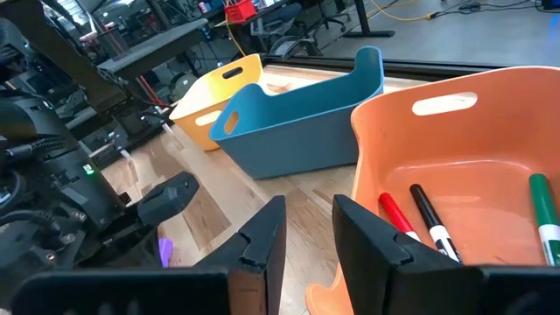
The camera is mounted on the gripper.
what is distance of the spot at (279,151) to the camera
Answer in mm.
It's about 310 millimeters away.
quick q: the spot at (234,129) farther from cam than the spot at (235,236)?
Yes.
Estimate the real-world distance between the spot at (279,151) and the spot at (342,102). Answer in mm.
It comes to 143 millimeters.
